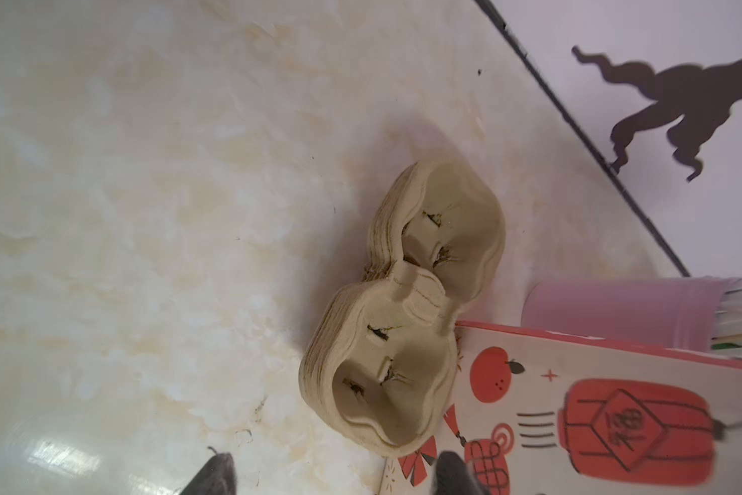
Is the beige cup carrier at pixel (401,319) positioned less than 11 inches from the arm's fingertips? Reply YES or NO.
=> YES
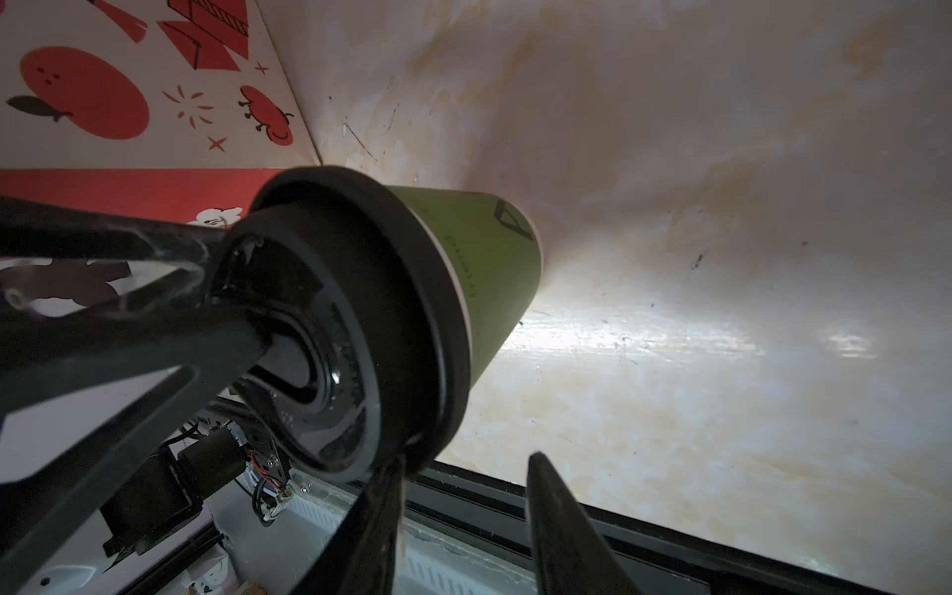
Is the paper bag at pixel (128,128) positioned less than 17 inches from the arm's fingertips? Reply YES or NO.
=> YES
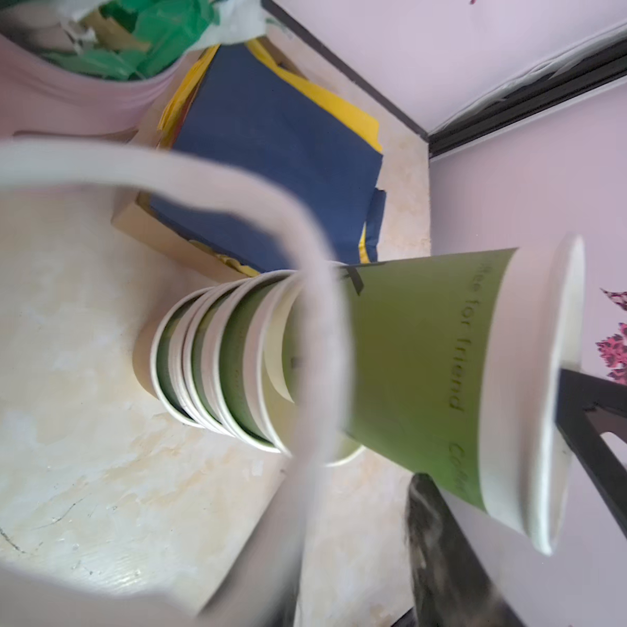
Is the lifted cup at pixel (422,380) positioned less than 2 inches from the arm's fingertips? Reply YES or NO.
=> YES
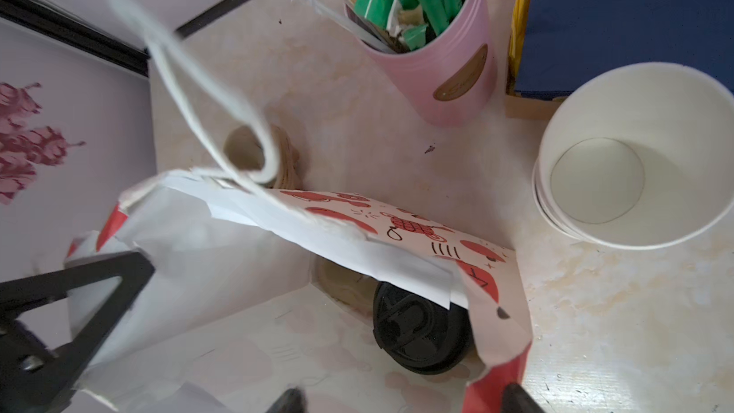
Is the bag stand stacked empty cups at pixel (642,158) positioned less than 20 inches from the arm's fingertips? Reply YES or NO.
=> YES
